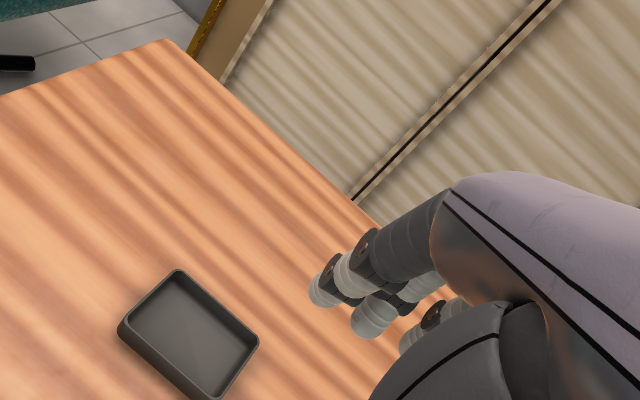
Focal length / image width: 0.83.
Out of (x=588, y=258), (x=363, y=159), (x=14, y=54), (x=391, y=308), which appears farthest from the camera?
(x=14, y=54)

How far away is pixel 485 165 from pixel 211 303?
2.888 feet

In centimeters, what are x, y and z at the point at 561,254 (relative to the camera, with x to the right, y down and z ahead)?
(3.4, 0.8, 7.5)

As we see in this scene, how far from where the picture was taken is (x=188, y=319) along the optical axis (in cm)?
55.7

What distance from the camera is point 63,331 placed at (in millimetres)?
484

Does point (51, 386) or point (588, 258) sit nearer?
point (588, 258)

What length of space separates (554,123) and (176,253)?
0.896 metres

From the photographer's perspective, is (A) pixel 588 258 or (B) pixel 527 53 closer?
(A) pixel 588 258

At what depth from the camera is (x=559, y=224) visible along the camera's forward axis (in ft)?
0.265

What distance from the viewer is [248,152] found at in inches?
30.81

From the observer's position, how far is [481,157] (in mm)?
1254

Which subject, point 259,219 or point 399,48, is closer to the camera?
point 259,219

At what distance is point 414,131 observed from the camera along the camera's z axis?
49.69 inches

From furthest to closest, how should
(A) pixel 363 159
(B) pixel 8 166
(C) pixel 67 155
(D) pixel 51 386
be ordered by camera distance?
(A) pixel 363 159 → (C) pixel 67 155 → (B) pixel 8 166 → (D) pixel 51 386

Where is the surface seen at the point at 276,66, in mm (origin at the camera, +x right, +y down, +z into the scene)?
(-111, -340, 1354)

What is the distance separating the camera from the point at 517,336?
0.073 meters

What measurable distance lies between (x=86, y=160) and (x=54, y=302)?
185 mm

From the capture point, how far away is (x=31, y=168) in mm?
567

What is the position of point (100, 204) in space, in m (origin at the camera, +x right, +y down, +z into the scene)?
(-0.242, 0.005, 0.587)

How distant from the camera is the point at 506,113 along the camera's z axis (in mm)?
1183

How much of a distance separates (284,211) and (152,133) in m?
0.205

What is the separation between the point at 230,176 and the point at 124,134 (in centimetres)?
14.6

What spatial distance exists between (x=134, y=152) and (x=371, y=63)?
0.736 m
